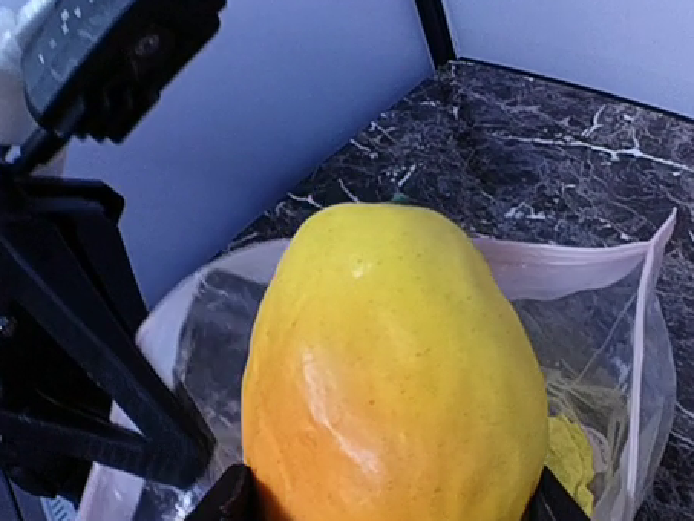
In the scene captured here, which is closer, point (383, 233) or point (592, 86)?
point (383, 233)

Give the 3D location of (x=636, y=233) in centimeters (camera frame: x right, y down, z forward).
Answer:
(28.2, -2.3, 45.8)

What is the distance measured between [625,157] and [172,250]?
563 mm

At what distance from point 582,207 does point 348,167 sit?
308mm

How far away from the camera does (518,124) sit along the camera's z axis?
0.62 metres

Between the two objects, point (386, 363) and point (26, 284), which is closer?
point (386, 363)

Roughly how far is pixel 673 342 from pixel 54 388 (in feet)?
1.41

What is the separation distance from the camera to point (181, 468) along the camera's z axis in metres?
0.12

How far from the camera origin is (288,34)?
0.64 metres

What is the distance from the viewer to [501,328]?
89 mm

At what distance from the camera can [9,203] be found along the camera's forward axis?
12.1cm

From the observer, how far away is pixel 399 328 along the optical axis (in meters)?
0.08

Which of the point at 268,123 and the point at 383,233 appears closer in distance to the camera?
the point at 383,233

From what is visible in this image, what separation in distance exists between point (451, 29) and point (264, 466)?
0.82 metres

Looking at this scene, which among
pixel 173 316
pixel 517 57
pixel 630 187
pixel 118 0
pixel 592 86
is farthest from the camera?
pixel 517 57

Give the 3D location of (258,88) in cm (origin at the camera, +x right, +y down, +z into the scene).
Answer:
(-11.7, -22.1, 64.9)

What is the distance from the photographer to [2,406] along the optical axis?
4.82 inches

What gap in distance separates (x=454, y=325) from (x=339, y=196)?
57.0 cm

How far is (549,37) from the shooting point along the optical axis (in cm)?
63.9

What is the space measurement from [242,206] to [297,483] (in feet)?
2.10

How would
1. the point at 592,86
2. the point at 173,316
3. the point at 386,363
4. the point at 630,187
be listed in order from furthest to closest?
the point at 592,86
the point at 630,187
the point at 173,316
the point at 386,363

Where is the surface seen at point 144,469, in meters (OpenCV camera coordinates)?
(-0.053, 0.054, 0.122)

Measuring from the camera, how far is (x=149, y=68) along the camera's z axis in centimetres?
12.5
